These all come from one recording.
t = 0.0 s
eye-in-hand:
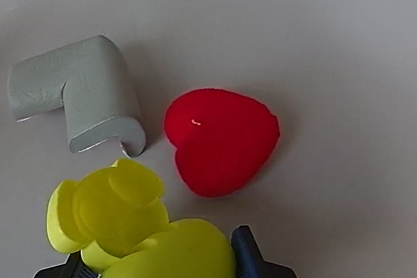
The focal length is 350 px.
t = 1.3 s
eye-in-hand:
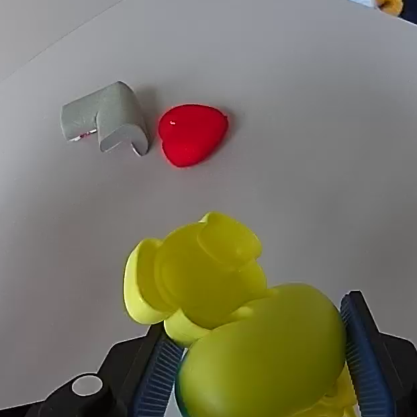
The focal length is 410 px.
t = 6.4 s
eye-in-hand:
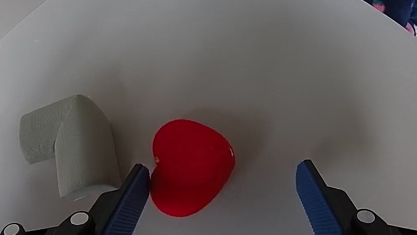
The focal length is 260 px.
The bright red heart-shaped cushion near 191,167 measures 4 cm across.
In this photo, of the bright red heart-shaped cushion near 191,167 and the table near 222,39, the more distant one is the table.
